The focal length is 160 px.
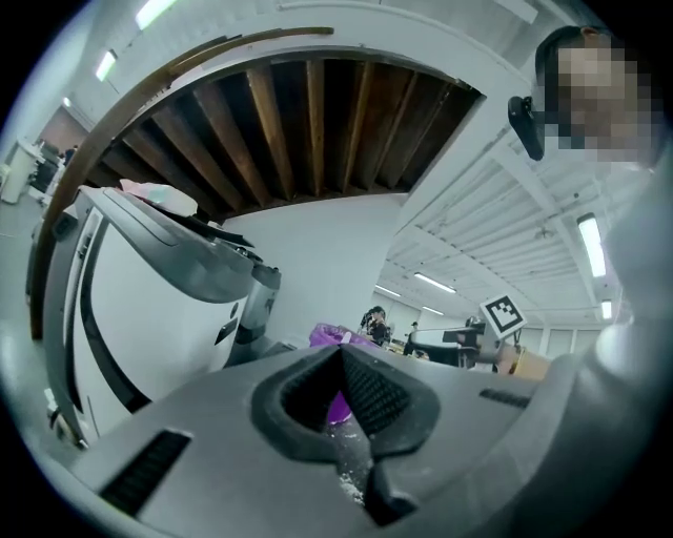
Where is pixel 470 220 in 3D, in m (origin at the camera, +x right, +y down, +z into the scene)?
(1.751, -0.626, 1.677)

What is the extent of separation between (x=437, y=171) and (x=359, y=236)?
95.3cm

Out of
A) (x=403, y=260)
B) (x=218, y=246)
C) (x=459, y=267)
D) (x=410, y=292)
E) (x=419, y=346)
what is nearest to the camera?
(x=419, y=346)

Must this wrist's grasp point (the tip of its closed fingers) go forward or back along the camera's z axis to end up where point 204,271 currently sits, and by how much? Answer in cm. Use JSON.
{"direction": "forward", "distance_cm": 16.3}

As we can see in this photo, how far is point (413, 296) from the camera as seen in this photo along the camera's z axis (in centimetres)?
423.6

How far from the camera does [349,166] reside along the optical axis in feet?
3.980

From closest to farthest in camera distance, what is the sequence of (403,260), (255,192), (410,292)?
1. (255,192)
2. (403,260)
3. (410,292)

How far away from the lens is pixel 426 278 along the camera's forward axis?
3.517m

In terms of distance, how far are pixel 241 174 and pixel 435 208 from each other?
2054mm

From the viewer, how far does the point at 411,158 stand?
126.5 cm

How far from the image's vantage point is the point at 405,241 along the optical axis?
2824 mm

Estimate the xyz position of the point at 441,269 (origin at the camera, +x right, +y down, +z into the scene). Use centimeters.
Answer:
(233.1, 4.2, 318.9)

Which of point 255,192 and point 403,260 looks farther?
point 403,260

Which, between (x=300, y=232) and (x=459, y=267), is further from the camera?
(x=459, y=267)

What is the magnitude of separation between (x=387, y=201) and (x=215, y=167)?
5.473 ft

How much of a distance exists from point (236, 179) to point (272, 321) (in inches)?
50.18

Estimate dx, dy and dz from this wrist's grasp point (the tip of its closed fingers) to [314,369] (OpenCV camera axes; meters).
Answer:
(-0.020, 0.003, -0.031)

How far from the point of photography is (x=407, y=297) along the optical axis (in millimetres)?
4250

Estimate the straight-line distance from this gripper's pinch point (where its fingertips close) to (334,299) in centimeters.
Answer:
137.2

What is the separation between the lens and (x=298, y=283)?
1.426m

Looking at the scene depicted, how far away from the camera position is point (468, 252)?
2.303 metres

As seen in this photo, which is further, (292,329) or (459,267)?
(459,267)

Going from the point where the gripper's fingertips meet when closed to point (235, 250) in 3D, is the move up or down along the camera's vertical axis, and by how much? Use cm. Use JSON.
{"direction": "up", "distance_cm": 10.3}

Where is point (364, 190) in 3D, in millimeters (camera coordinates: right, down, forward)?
(290, -821, 1579)

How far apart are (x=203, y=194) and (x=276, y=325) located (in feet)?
4.502

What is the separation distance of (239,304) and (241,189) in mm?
1272

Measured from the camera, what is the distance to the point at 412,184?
1.567 meters
